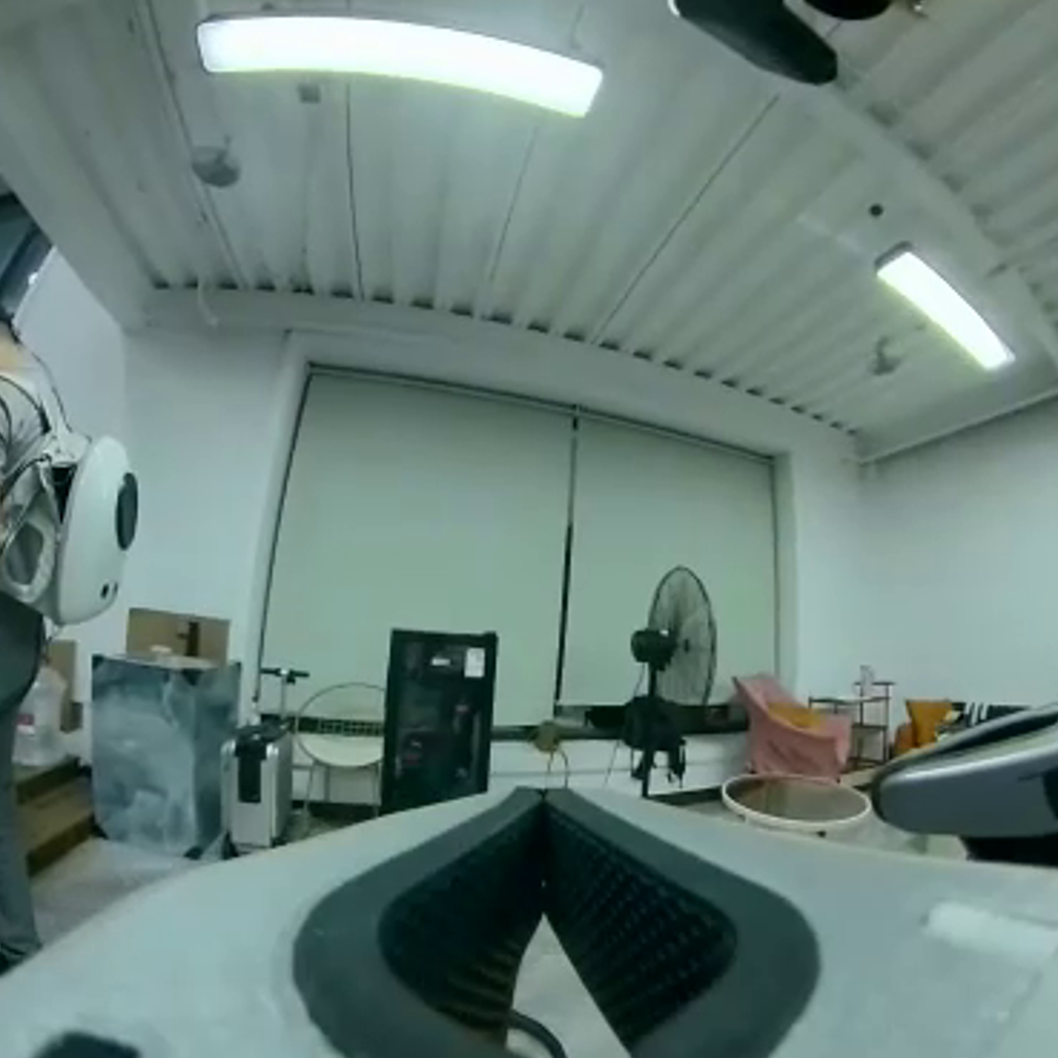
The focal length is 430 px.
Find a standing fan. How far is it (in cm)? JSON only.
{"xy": [678, 632], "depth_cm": 214.5}
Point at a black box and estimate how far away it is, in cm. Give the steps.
Pixel: (442, 712)
Opposite edges: (386, 720), (492, 725)
Span in pixels = sqrt((492 - 386)^2 + (725 - 720)^2) = 106 px
Real span ≈ 38.4 cm
Depth = focal length * real span / span in pixels = 430 * 38.4 / 106 = 155.8 cm
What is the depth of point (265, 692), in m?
2.09
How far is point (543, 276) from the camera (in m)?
2.11
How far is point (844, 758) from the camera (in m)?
2.18
